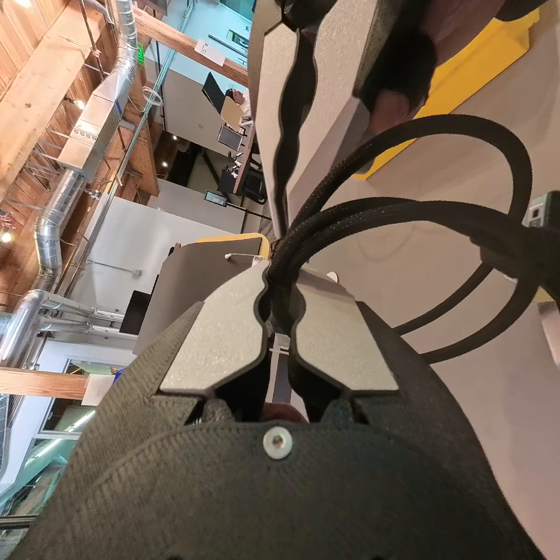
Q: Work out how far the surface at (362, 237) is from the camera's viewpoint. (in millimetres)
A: The surface at (362, 237) sits about 460 millimetres away.
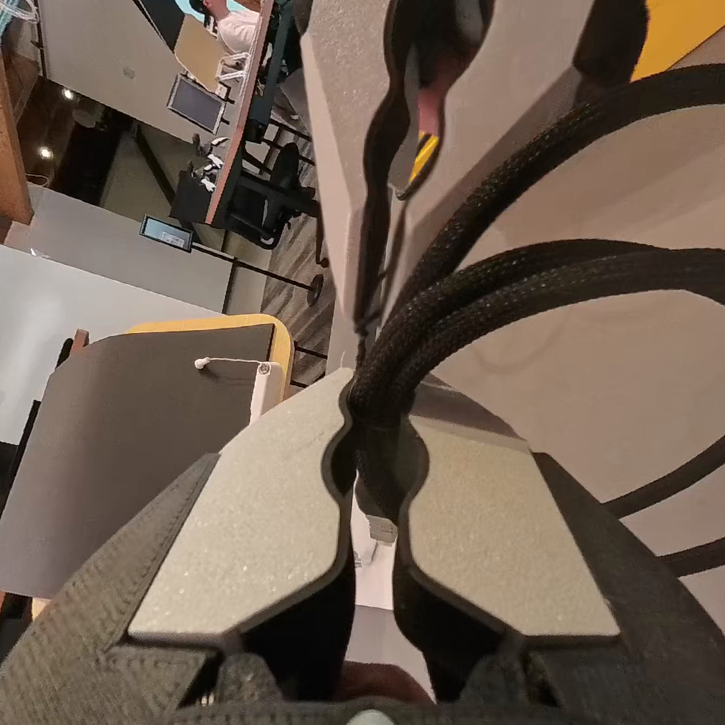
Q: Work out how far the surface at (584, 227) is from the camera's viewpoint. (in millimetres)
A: The surface at (584, 227) sits about 389 millimetres away.
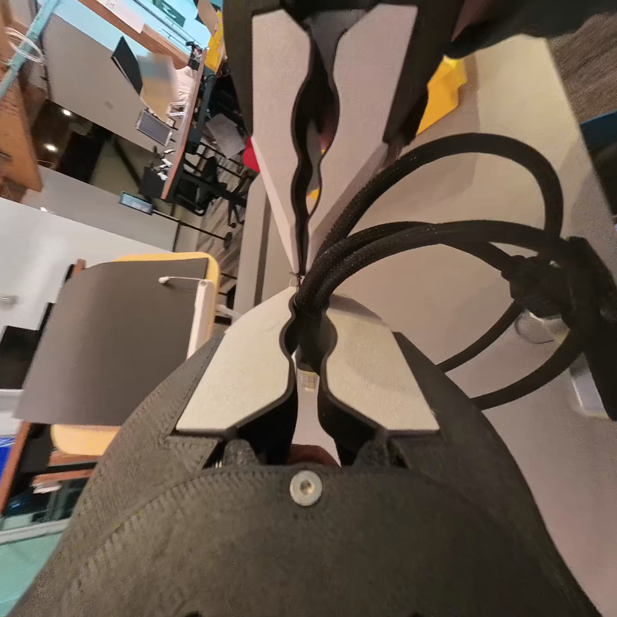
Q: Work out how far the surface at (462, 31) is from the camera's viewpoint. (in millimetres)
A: The surface at (462, 31) sits about 145 millimetres away.
